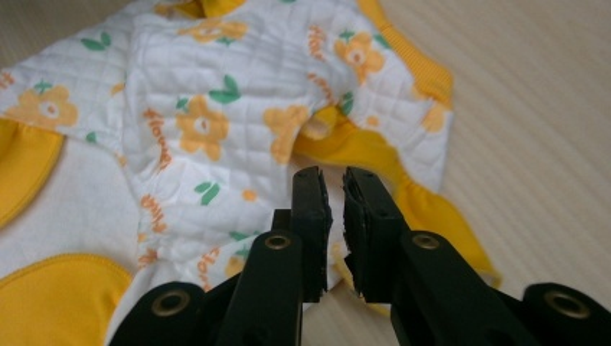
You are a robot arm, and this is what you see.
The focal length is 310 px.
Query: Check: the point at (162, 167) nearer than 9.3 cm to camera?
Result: No
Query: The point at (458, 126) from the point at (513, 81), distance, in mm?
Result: 47 mm
